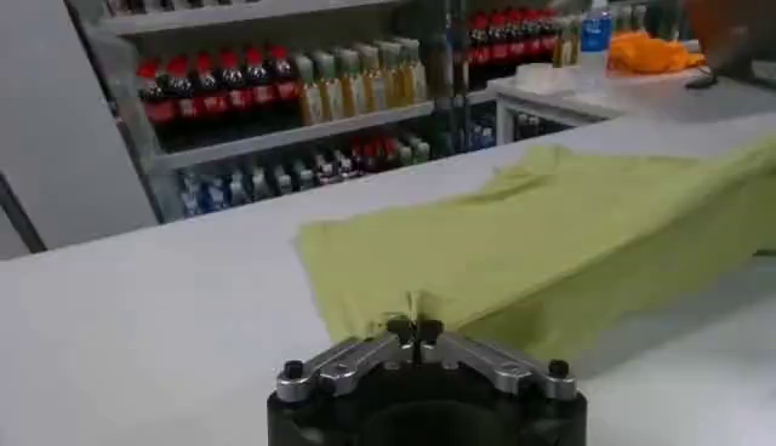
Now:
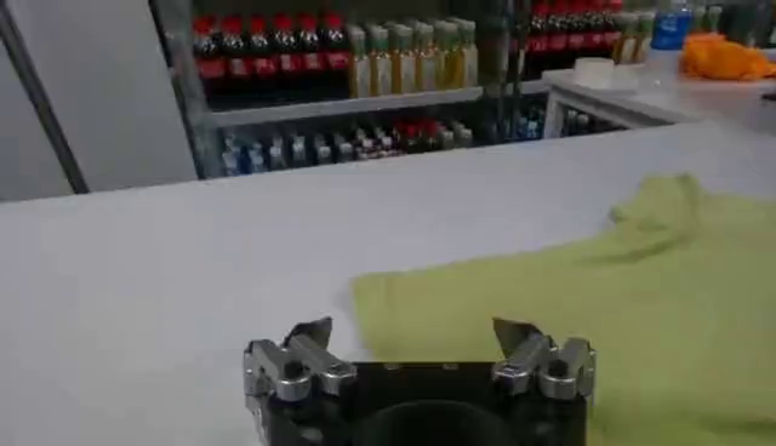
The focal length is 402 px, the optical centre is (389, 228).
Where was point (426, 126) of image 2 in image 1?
[383, 144]
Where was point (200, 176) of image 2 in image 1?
[160, 220]
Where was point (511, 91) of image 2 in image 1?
[460, 102]
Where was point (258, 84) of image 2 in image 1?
[211, 121]
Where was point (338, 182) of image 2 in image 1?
[288, 213]
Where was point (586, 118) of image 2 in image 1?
[536, 120]
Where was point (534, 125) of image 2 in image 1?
[488, 132]
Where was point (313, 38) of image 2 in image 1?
[260, 71]
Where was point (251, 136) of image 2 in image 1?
[211, 173]
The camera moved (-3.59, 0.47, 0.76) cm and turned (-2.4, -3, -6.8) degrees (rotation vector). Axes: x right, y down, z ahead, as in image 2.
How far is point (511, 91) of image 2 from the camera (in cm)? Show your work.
Match in image 1: (460, 102)
Lens distortion: small
Without the rotation = (460, 102) rotated by (2.4, 3, 6.8) degrees = (499, 93)
Disparity in x = 499 - 511 = -12 px
Pixels from centre = 499 - 389 = 110 px
Depth = (focal length * move right - pixels from centre * move ahead) / disparity = (402 * (-3.59) - 110 * 0.76) / (-12) = (-1443.18 - 83.6) / (-12) = -1526.78 / (-12) = 127.2 cm
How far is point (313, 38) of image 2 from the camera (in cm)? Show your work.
Match in image 1: (260, 71)
Lens distortion: small
Without the rotation = (260, 71) rotated by (2.4, 3, 6.8) degrees = (301, 41)
Disparity in x = 301 - 313 = -12 px
Pixels from centre = 301 - 389 = -88 px
Depth = (focal length * move right - pixels from centre * move ahead) / disparity = (402 * (-3.59) - (-88) * 0.76) / (-12) = (-1443.18 - (-66.88)) / (-12) = -1376.3 / (-12) = 114.7 cm
